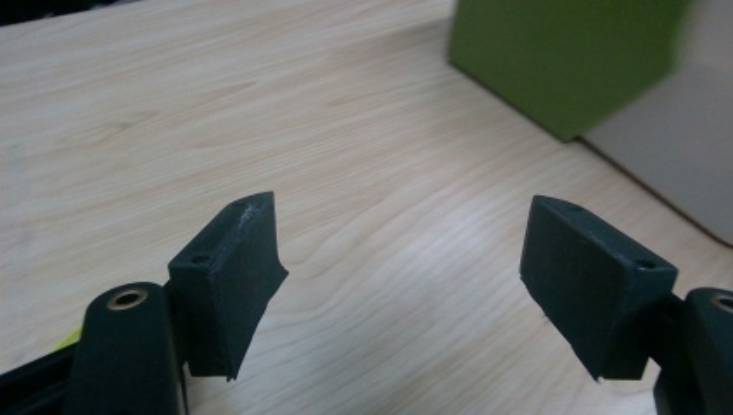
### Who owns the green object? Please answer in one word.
Unknown

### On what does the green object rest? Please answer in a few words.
On a light wood-grain surface.

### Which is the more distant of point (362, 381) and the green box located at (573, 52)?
the green box located at (573, 52)

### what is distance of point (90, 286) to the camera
17.4 cm

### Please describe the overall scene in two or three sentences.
Two dark gripper fingers extend into the view from the lower left and lower right, with an open gap between them. Beneath them is a pale surface with a wood-grain pattern. A blurred object with green and greyish sides stands at the upper right, and a small patch of yellow-green is visible at the lower left.

